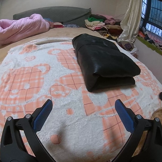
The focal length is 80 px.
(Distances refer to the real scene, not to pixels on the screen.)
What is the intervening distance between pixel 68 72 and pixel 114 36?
181.3 cm

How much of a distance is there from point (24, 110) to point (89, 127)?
16.3 cm

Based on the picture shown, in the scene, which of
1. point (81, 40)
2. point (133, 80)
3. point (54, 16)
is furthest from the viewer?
point (54, 16)

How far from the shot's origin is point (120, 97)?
0.728ft

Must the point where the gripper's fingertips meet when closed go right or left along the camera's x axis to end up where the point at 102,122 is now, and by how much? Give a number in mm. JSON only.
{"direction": "right", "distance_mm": 48}

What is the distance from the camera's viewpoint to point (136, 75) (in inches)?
12.56

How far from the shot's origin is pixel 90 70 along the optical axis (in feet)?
0.630

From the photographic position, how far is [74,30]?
1.048 m

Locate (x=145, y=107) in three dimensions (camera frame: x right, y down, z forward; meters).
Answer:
(0.243, 0.103, 0.202)

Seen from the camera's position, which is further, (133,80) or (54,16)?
(54,16)

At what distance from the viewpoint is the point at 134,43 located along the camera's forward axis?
1420 mm

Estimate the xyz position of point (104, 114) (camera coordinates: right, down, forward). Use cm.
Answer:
(6.0, 8.6, 17.6)

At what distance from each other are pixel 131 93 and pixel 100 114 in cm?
16.0

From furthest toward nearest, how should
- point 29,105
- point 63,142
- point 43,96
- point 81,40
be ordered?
point 81,40, point 43,96, point 29,105, point 63,142

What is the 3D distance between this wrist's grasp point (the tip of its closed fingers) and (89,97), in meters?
0.078

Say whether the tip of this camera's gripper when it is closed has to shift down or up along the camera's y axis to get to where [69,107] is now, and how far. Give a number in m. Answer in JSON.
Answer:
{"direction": "down", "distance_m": 0.033}

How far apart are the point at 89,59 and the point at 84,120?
161mm

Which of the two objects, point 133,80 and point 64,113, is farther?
point 133,80

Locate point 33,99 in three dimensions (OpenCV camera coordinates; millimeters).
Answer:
(-127, 51, 173)

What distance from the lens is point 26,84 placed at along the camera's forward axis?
20.4 centimetres

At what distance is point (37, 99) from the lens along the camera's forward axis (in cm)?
17.7

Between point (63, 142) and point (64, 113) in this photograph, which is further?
point (64, 113)

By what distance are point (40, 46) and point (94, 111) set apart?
1.643 feet

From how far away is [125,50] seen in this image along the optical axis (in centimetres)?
60.0

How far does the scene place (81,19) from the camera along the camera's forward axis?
1.528 metres

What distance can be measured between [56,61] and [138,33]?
7.032 feet

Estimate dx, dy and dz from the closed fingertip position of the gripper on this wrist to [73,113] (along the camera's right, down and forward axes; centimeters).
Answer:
(-2.1, 4.5, 3.7)
